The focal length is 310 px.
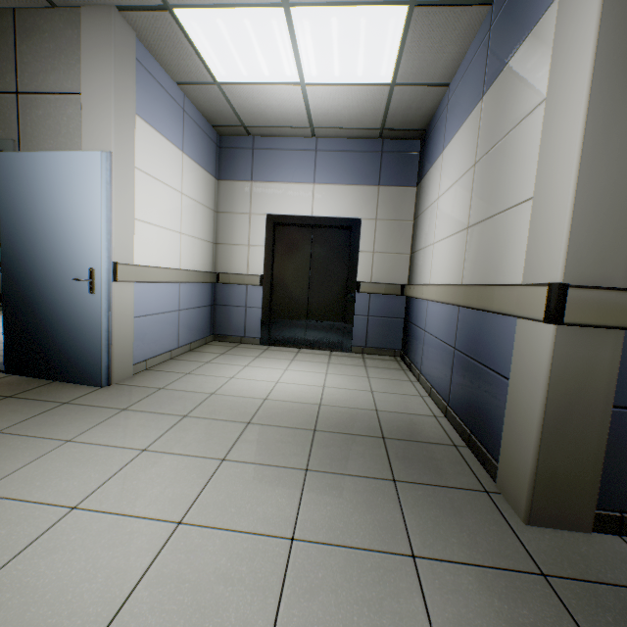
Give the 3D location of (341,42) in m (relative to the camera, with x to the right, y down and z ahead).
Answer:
(0.26, -2.49, 2.88)

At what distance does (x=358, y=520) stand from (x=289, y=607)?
50cm

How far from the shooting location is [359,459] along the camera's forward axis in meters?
1.96

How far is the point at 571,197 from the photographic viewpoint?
1.35 meters

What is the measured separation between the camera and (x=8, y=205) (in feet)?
9.23

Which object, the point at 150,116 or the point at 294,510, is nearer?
the point at 294,510

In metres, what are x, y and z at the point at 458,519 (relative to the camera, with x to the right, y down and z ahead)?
(0.69, 0.99, 1.50)

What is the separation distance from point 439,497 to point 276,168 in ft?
15.6

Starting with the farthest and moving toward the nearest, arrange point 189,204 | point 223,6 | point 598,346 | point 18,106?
point 189,204, point 18,106, point 223,6, point 598,346

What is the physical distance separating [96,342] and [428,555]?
9.51 ft

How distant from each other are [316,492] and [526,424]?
110 cm

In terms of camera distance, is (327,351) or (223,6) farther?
(327,351)

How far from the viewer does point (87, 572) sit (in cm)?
112

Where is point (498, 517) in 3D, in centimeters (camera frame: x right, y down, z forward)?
(90, 100, 153)

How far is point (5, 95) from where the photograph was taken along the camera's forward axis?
2842mm

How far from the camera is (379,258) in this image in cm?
488

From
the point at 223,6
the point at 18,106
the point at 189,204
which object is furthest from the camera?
the point at 189,204

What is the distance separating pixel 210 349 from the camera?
466 cm

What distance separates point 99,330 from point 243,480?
198 cm

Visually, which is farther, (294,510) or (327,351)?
(327,351)

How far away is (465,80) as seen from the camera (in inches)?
113

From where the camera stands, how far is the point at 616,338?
1.38 m

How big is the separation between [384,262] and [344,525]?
13.1 ft
